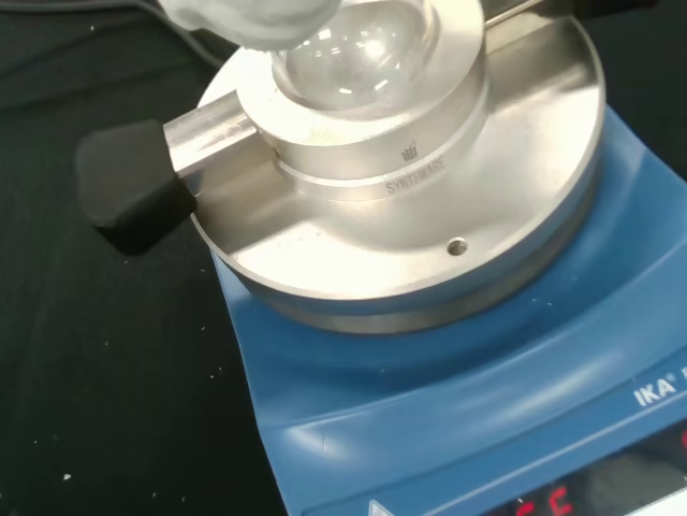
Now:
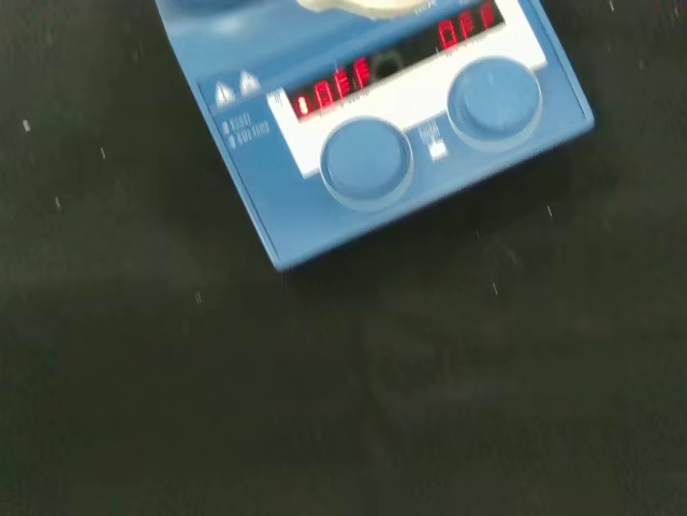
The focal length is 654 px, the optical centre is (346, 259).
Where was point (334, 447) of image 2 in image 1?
out of view
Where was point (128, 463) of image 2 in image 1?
out of view
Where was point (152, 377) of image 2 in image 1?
out of view
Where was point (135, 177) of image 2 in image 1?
out of view
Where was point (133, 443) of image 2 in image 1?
out of view
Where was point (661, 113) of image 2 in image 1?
out of view
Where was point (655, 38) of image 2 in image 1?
out of view
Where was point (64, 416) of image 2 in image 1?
out of view
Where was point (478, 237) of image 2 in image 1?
out of view
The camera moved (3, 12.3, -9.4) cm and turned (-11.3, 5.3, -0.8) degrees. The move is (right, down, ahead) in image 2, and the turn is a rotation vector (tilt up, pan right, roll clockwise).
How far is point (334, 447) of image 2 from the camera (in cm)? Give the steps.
Same point in image 1: out of view, so can't triangulate
Depth ≈ 28.8 cm
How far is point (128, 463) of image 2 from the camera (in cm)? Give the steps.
Same point in image 1: out of view, so can't triangulate
Depth ≈ 29.9 cm
